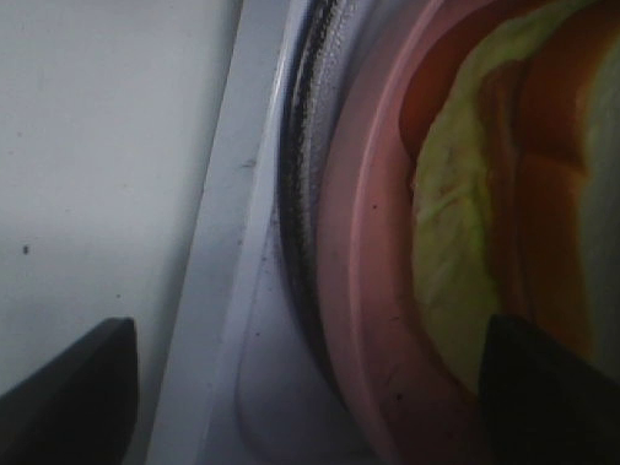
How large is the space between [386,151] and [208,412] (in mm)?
94

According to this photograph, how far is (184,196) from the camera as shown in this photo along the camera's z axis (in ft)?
0.708

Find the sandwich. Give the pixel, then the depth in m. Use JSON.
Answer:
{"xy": [558, 178], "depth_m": 0.189}

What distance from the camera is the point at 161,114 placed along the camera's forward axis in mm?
205

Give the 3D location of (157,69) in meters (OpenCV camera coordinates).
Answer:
(-0.050, -0.054, 0.201)

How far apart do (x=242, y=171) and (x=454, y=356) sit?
0.314 feet

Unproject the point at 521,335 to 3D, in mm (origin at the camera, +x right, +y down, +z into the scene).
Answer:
(37, 18, 108)

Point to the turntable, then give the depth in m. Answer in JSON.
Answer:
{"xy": [301, 139], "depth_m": 0.177}

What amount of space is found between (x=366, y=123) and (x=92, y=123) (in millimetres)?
90

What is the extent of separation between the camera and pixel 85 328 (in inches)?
7.97

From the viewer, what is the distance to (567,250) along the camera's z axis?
0.195 meters

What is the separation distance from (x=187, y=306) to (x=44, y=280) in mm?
44

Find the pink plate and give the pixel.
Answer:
(366,250)

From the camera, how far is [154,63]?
20.0 centimetres

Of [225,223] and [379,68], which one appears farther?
[225,223]

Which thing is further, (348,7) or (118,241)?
(118,241)

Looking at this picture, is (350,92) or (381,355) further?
(381,355)

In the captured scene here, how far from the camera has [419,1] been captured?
0.168 metres

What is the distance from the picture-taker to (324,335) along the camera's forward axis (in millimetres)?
178

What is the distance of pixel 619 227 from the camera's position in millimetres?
199
